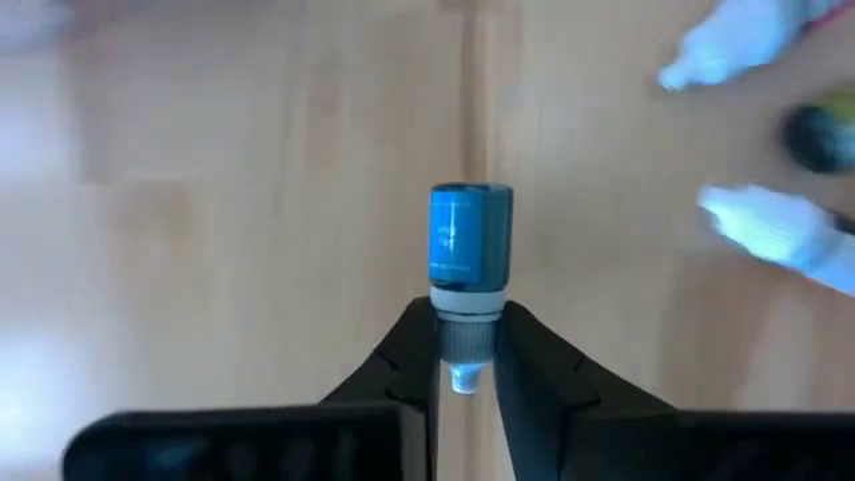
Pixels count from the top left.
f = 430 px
Horizontal alignment with the white cap @ (770,221) requires moving which way, left or right?
=> right
What's the range from the camera to the white cap @ (770,221)? No need to be exact.
=> approx. 11 cm
